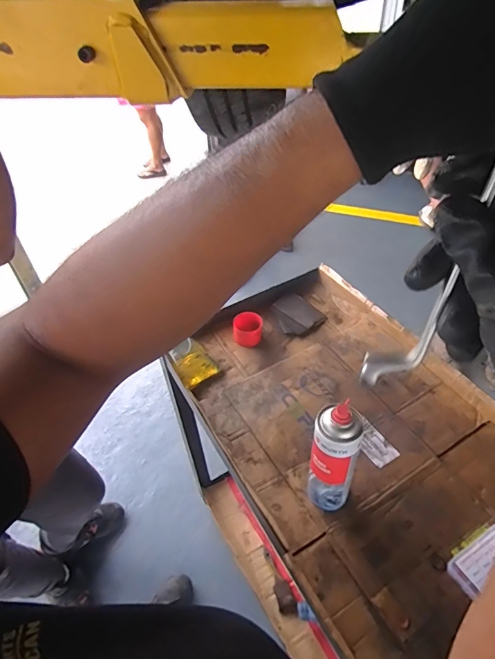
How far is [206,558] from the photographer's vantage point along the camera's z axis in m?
1.388

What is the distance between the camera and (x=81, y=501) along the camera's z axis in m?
1.066

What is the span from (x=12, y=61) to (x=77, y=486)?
90.1 centimetres

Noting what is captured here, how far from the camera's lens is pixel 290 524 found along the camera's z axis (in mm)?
662

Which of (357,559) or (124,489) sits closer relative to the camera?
(357,559)

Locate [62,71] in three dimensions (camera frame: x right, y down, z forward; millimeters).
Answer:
(-169, -237, 385)

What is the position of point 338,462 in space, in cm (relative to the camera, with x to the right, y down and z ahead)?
(12.5, 18.3, 57.8)

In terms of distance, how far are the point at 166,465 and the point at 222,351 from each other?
2.934 feet

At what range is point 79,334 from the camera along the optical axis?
254 millimetres

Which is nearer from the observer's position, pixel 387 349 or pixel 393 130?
pixel 393 130

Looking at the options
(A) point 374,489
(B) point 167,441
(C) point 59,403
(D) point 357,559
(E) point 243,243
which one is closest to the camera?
(E) point 243,243

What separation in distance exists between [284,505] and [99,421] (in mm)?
1201

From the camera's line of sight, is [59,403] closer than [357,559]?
Yes

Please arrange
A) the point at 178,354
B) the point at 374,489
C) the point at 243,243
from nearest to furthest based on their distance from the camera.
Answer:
the point at 243,243 → the point at 374,489 → the point at 178,354

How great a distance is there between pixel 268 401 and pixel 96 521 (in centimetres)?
98.8

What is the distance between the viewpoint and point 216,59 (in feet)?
1.251

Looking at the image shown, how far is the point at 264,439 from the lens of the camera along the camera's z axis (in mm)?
773

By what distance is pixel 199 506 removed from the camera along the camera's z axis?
60.03 inches

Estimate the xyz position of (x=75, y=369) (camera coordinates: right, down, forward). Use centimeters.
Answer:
(-10.6, 2.5, 25.9)

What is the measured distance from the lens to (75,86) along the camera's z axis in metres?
0.400

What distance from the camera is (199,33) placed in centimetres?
37.2

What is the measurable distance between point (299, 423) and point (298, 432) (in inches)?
0.72

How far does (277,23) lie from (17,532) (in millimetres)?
1739
